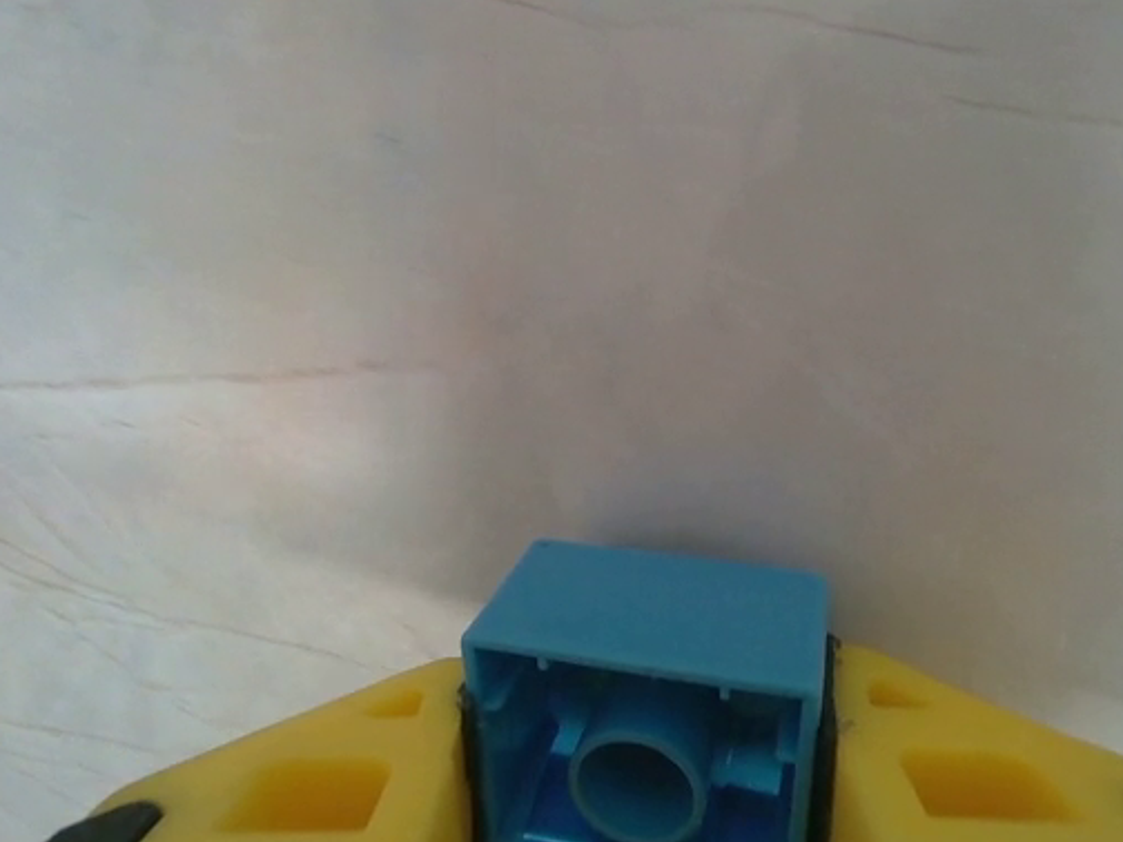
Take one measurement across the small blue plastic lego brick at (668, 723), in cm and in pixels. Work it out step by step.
Real size ≈ 2.9 cm
Opposite edges: (475, 723), (818, 723)
Apparent size = 818 - 475 = 343 px
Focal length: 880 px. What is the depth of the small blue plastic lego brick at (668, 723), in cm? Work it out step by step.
Distance = focal length × real size / apparent size = 880 × 2.9 / 343 = 7.4 cm
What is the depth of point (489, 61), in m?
0.090
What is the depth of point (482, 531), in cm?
10.6
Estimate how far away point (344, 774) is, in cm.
6.9
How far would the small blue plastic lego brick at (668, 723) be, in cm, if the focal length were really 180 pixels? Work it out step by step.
Distance = focal length × real size / apparent size = 180 × 2.9 / 343 = 1.5 cm
